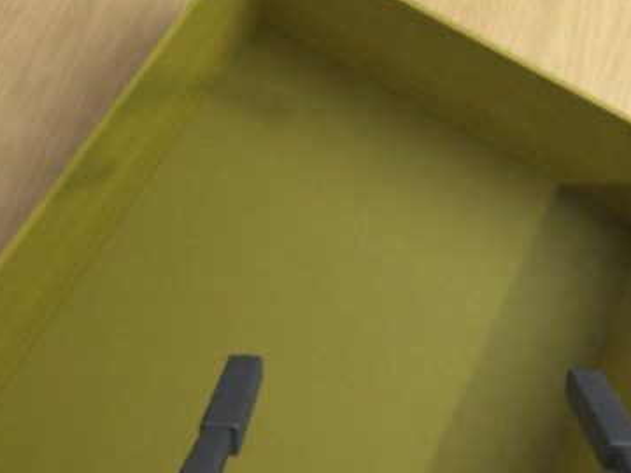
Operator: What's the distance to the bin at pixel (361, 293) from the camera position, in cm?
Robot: 31.5 centimeters
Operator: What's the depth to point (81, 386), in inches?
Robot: 11.8 inches
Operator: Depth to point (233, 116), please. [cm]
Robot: 33.2 centimeters
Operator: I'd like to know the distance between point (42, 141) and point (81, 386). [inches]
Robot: 4.4 inches
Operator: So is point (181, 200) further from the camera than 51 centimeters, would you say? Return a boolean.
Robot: false
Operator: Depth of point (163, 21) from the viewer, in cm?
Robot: 34.5 centimeters
